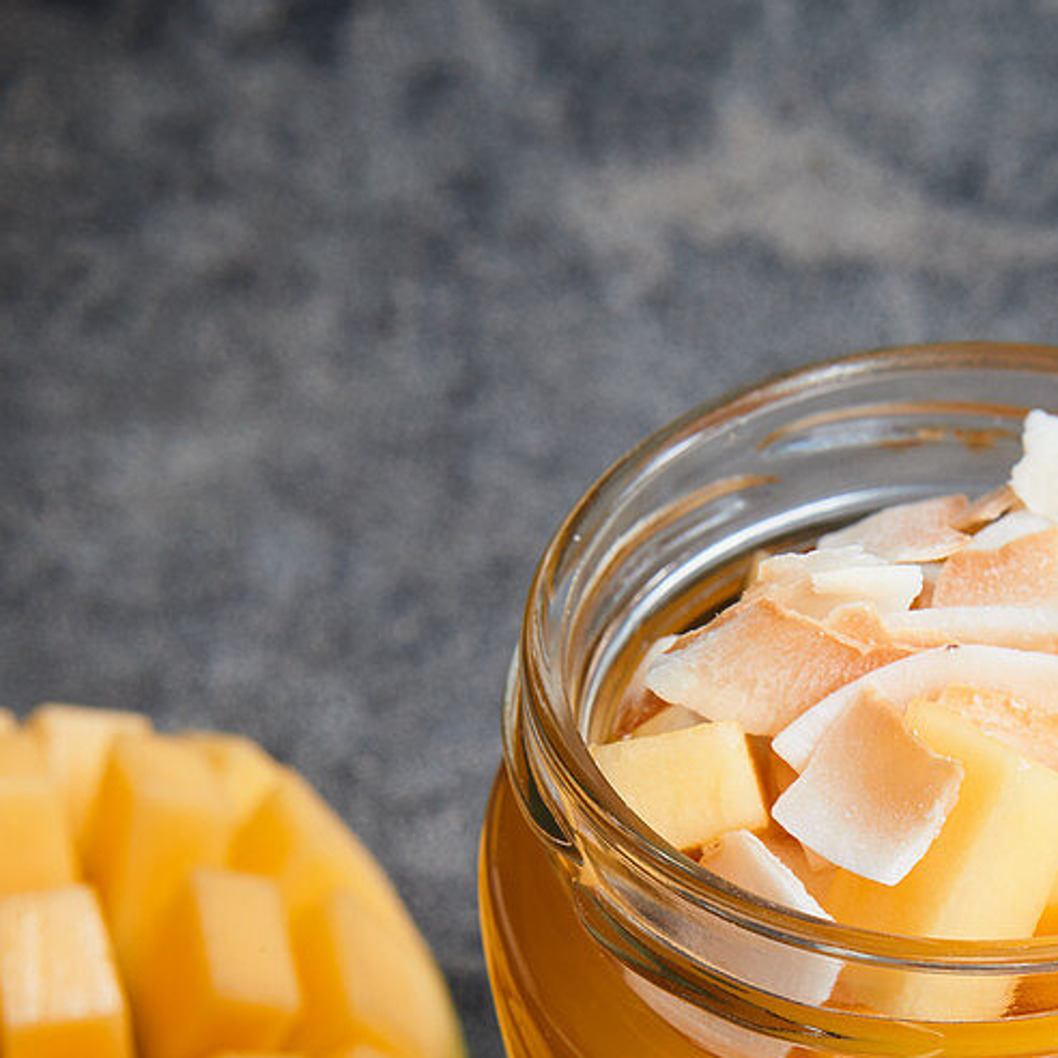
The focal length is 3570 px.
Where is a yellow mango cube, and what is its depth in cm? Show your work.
Pixel: (968, 865)
Endpoints: (914, 1011), (1011, 747)
Size in pixels = √((1011 − 914)² + (1011 − 747)²) = 281 px
Actual size ≈ 2.1 cm
Distance = focal length × actual size ÷ size in pixels = 3570 × 2.1 ÷ 281 = 26.7 cm
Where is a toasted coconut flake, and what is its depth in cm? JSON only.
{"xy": [936, 680], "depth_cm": 27.8}
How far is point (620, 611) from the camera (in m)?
0.31
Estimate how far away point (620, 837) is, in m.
0.27
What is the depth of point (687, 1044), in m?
0.28
